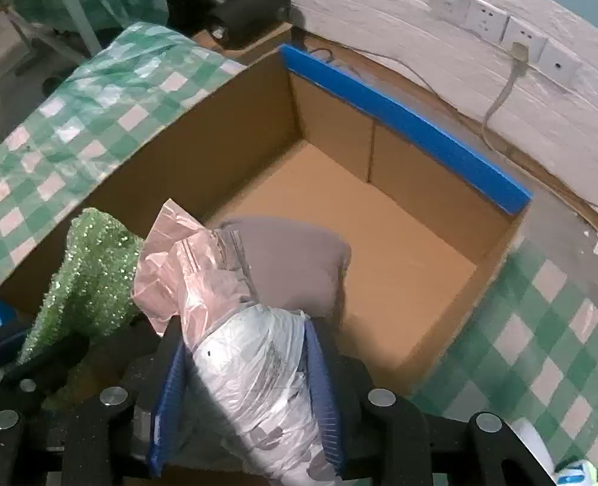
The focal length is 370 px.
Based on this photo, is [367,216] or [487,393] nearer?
[487,393]

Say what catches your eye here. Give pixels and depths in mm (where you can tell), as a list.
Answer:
- grey cloth (292, 261): 276 mm
- pinkish-clear plastic bag (238, 344)
- green cloth (84, 267): 152 mm
- green-and-white checked tablecloth (560, 385)

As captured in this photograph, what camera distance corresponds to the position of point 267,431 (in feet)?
0.320

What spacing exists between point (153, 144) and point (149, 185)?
35 mm

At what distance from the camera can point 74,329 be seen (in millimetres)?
152

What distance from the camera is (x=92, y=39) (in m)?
0.507

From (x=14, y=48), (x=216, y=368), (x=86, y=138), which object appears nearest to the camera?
(x=216, y=368)

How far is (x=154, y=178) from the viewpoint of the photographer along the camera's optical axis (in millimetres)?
264

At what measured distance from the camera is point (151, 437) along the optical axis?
6.5 centimetres

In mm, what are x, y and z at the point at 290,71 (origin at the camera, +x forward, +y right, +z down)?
(294, -4, -147)

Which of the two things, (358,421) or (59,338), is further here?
(59,338)

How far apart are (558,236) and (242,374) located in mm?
890

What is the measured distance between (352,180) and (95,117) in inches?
13.34

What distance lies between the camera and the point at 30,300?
225mm

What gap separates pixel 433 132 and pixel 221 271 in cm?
17.7

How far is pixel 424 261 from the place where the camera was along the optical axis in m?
0.301

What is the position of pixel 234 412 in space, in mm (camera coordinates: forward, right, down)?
(98, -17, 49)

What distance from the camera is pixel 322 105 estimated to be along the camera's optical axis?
0.983 feet
